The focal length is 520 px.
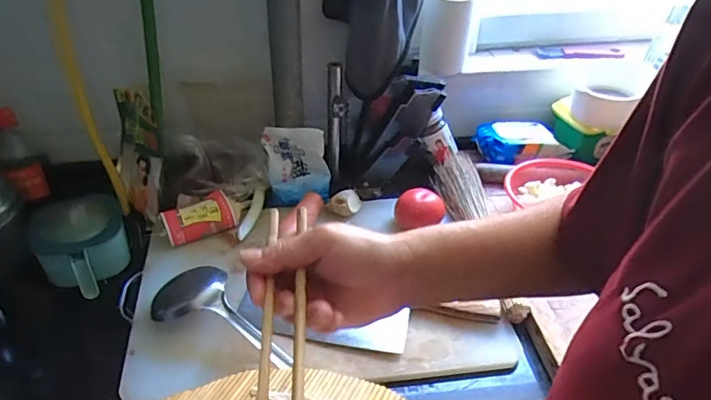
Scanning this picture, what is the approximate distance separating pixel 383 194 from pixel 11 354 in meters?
0.622

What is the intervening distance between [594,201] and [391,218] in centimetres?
52.0

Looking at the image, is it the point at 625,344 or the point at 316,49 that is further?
the point at 316,49

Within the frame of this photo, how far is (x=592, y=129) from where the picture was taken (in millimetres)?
912

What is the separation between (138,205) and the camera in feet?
2.743

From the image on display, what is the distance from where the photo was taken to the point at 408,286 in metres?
0.355

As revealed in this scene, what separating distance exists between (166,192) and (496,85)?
2.049 feet

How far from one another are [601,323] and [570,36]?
3.249ft

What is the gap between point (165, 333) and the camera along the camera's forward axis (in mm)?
665

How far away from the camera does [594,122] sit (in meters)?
0.896

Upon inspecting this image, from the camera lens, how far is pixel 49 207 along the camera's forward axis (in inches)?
29.50

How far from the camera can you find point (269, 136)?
2.776ft

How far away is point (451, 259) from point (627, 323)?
151 millimetres

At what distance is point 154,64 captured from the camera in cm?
77.8

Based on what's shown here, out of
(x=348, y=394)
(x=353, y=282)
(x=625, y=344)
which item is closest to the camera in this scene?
(x=625, y=344)

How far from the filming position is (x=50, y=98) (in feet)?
3.096

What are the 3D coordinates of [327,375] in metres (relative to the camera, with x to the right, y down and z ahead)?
(-0.024, 0.148, 0.428)

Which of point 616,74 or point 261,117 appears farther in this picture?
point 616,74

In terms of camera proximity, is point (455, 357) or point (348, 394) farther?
point (455, 357)

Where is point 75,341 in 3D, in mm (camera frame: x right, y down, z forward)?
(-421, 212, 739)

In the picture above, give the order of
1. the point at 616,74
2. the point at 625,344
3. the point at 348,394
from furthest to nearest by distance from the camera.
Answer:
1. the point at 616,74
2. the point at 348,394
3. the point at 625,344

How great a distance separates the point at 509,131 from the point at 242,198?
0.493 meters

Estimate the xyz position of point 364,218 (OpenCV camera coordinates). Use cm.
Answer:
(1.3, 3.2, 85.1)
